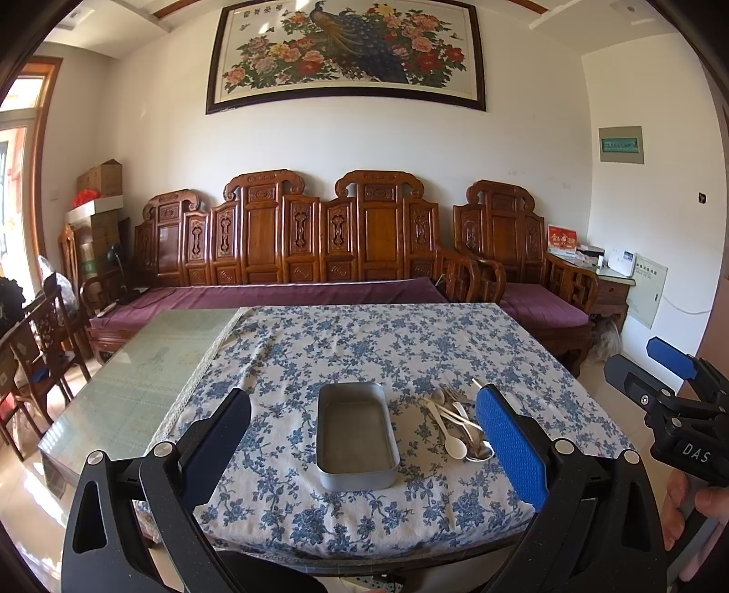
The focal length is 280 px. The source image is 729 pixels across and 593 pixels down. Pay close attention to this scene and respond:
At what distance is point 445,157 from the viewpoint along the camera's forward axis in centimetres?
150.1

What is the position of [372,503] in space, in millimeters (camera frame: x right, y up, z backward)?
(13, -284, -343)

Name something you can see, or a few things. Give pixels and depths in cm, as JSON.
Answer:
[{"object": "blue floral cloth", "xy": [365, 347], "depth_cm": 74.8}, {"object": "empty grey metal tray", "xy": [356, 436], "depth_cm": 46.7}, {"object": "armchair", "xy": [538, 297], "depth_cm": 136.6}]

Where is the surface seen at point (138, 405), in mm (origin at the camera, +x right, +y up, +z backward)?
(-527, -221, -468)

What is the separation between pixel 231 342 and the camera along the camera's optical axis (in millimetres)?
750

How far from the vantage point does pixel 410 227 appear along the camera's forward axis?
158.5 cm

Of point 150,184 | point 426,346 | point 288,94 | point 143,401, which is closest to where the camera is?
point 143,401

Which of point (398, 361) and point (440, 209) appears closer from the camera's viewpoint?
point (398, 361)

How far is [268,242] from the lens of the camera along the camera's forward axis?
1.565 m

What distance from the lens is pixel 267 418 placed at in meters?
0.497

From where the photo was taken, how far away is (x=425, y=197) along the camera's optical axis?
1.598m

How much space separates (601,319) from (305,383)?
186.2 centimetres

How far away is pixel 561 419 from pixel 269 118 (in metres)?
1.947

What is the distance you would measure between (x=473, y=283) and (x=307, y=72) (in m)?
1.569

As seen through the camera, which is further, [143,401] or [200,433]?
[143,401]

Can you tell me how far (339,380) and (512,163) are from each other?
5.876 ft

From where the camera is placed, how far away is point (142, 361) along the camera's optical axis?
62.7cm

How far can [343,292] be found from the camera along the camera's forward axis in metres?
1.455
